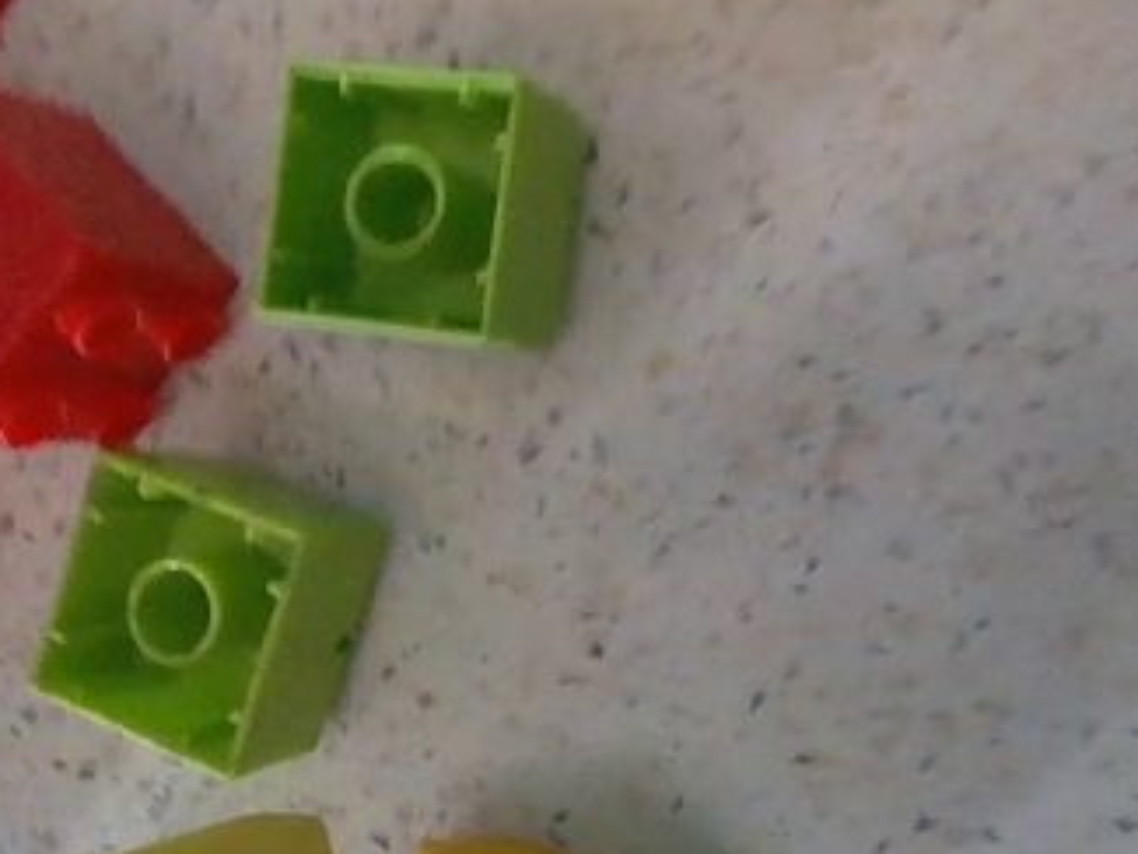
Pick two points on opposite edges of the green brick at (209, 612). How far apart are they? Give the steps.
Actual size: about 3.6 cm
Edge pixels: (69, 566), (348, 659)
Size in pixels = sqrt((348 - 69)^2 + (659 - 566)^2) = 294 px
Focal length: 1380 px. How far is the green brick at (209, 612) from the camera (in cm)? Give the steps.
Depth = focal length * actual size / size in pixels = 1380 * 3.6 / 294 = 16.9 cm
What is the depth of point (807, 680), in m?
0.171
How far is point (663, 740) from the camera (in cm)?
17.5
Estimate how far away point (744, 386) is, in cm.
17.5
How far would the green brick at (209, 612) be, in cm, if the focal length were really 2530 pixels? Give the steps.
Depth = focal length * actual size / size in pixels = 2530 * 3.6 / 294 = 31.0 cm
